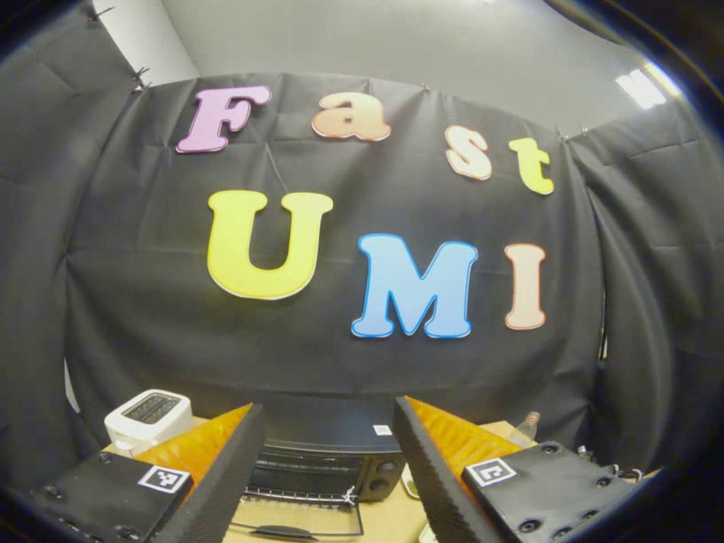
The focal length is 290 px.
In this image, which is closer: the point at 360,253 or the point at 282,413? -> The point at 282,413.
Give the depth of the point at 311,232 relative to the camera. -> 745 mm.
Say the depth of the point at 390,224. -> 795 mm.
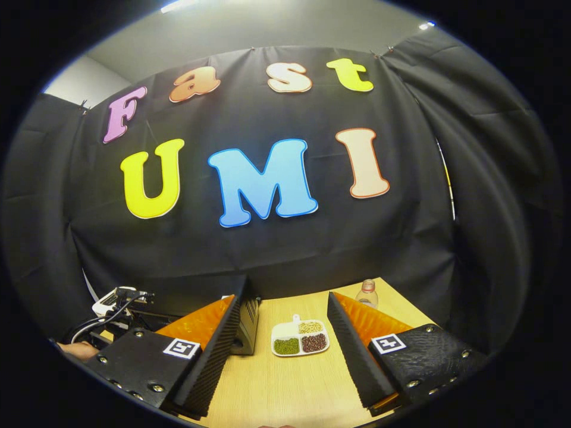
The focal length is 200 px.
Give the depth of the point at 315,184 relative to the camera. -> 634 mm.
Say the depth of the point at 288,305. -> 620 mm.
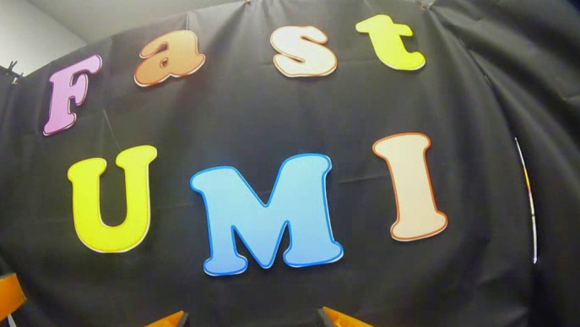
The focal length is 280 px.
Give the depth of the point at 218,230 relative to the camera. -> 603 mm.
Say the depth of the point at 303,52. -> 735 mm.
